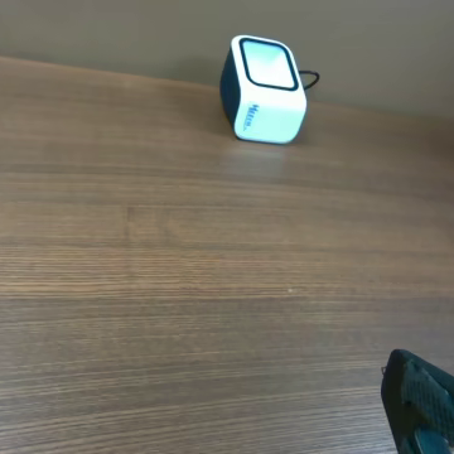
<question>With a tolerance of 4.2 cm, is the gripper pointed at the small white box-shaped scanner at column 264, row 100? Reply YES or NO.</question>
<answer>NO</answer>
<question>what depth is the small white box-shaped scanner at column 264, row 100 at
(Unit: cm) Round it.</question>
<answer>roughly 48 cm</answer>
